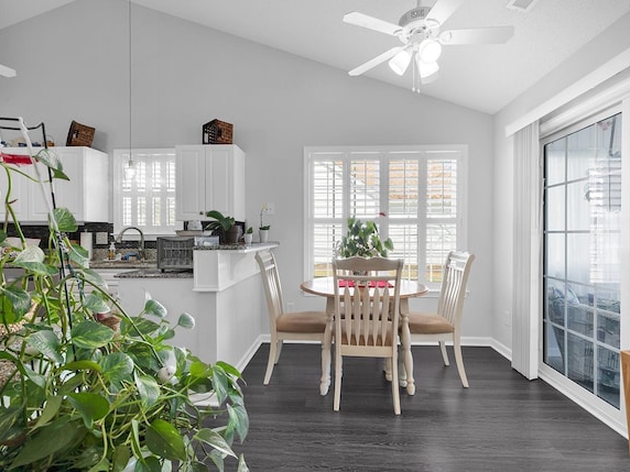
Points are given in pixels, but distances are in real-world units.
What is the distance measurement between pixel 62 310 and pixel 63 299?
0.09ft

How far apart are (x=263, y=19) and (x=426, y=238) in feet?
8.94

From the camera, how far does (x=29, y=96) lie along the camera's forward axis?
4.52 m

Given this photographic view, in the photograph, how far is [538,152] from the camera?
3204 mm

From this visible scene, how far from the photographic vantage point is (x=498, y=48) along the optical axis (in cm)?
295

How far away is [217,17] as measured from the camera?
4.02 metres

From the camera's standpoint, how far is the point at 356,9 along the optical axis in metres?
3.08

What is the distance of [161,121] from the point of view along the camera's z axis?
4417 mm

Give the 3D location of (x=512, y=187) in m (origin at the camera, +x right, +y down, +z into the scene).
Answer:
(1.81, -0.45, 3.63)

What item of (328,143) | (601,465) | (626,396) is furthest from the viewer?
(328,143)

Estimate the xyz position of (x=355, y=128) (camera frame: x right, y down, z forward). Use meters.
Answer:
(0.44, -1.17, 4.28)

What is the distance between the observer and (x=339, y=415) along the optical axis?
2.63 metres

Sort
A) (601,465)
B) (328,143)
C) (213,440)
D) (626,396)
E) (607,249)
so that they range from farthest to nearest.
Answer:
(328,143), (607,249), (601,465), (626,396), (213,440)

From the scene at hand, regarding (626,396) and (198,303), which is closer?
(626,396)

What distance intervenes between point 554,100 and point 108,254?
176 inches

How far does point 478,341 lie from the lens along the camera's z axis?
4.21 m

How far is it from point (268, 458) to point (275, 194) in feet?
9.08

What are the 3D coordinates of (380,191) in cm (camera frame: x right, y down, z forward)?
(71, -48, 429)

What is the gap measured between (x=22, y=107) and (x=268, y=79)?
113 inches

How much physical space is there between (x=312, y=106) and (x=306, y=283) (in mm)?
2041

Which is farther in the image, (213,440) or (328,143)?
(328,143)

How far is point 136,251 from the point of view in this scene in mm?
4428

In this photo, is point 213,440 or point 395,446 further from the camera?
point 395,446
